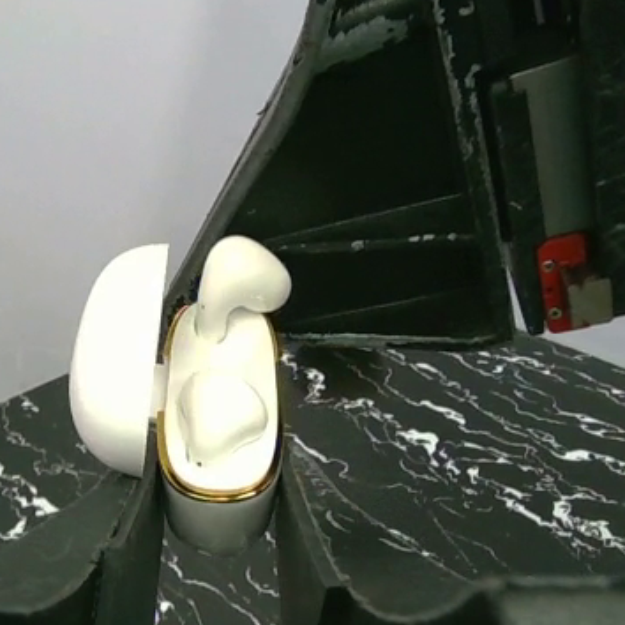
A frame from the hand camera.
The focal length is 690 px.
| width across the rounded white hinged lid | 0.015 m |
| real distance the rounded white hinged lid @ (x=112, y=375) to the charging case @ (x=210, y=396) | 0.018 m |
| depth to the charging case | 0.121 m |
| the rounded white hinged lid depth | 0.118 m |
